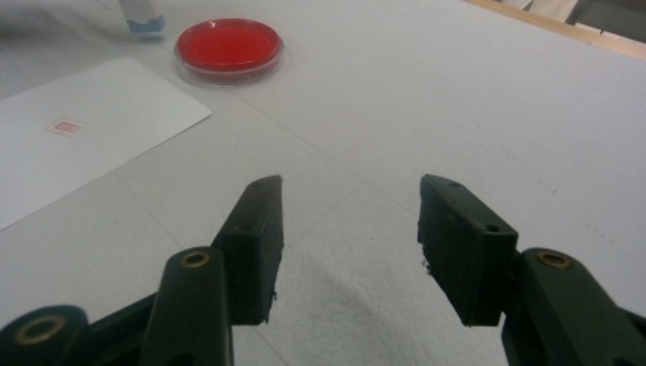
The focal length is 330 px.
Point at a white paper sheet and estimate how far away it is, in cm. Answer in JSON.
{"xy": [79, 125], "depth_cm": 19.9}
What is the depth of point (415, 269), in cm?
14.9
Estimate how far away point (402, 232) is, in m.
0.161
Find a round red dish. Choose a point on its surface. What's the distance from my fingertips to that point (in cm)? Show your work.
Where the fingertips would meet: at (348, 201), depth ≈ 11.2 cm
Round red dish: at (227, 49), depth ≈ 24.2 cm
Ahead = object depth - fingertip depth = 24.2 - 11.2 = 13.0 cm
Right of the fingertips ≈ -7.8 cm
Down from the fingertips ≈ -10.4 cm
Straight-line distance = √(ahead² + right² + down²) = √(13.0² + (-7.8)² + (-10.4)²) = 18.4 cm
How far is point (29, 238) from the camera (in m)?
0.148
